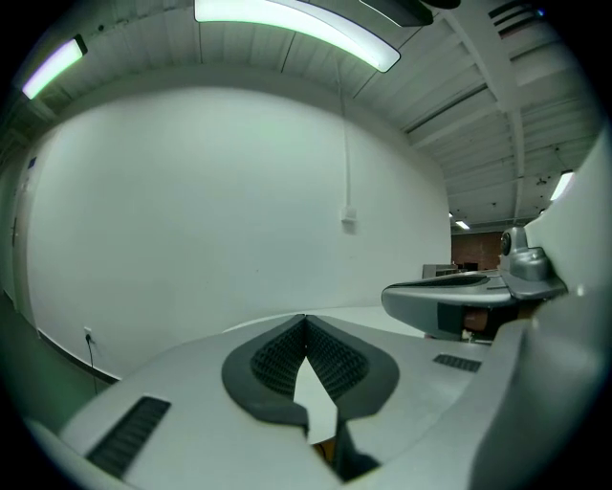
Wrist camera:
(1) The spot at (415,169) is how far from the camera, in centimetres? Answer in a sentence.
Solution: Seen from the camera, the spot at (415,169) lies at a depth of 128.6 cm.
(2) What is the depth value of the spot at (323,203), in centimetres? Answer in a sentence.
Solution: The spot at (323,203) lies at roughly 84.1 cm from the camera.
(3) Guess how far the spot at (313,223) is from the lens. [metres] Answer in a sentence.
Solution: The camera is separated from the spot at (313,223) by 0.811 m.
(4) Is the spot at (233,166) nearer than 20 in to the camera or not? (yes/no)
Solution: no
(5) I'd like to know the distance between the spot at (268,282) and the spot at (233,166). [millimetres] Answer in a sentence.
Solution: The vector from the spot at (268,282) to the spot at (233,166) has a length of 642 mm.
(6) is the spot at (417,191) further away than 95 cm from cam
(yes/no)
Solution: yes
